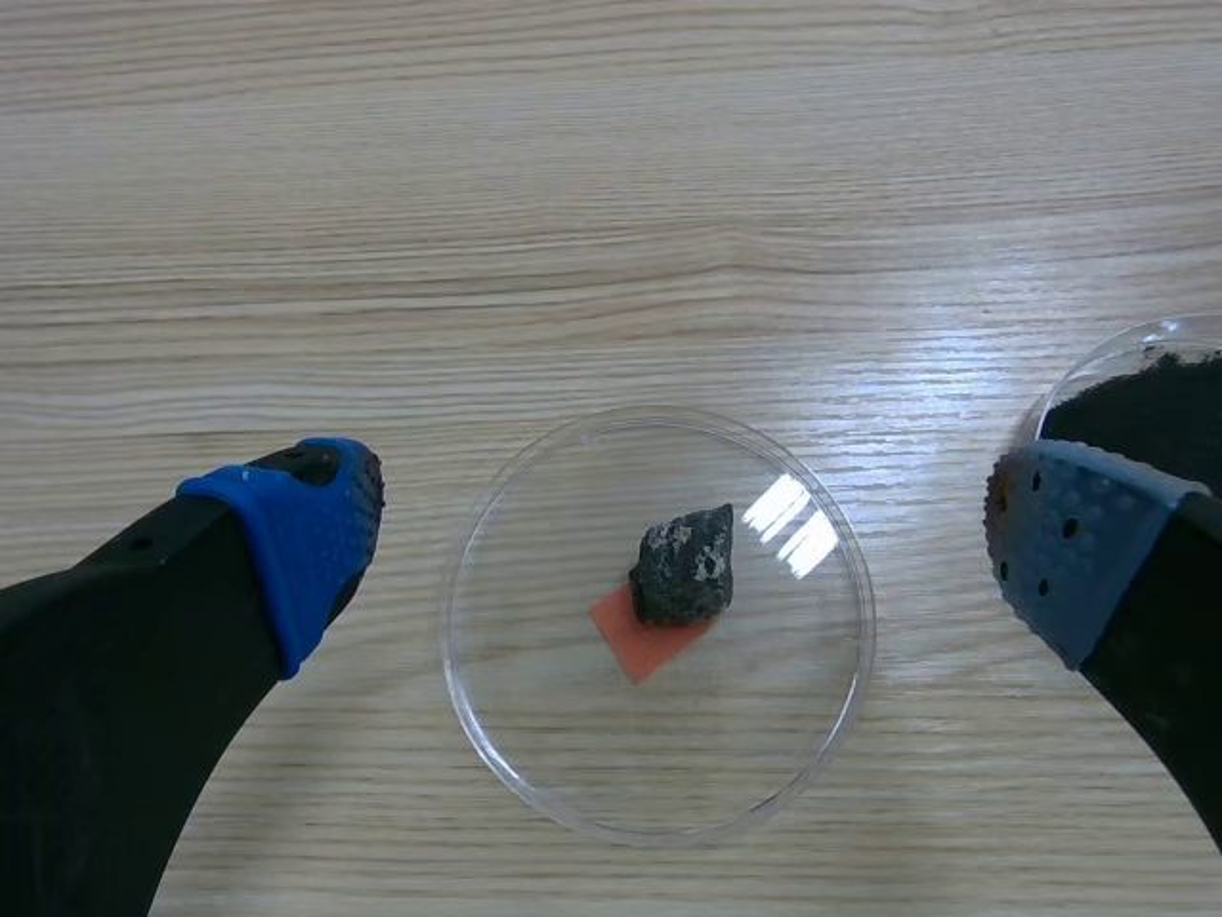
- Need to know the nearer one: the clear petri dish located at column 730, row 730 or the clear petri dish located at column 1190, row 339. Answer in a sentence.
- Of the clear petri dish located at column 730, row 730 and the clear petri dish located at column 1190, row 339, the camera is closer to the clear petri dish located at column 730, row 730.
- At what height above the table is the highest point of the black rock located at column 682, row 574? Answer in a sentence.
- Measured up from the table, the highest point of the black rock located at column 682, row 574 is at 26 millimetres.
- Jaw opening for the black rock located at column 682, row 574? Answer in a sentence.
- The black rock located at column 682, row 574 is roughly 19 millimetres across.
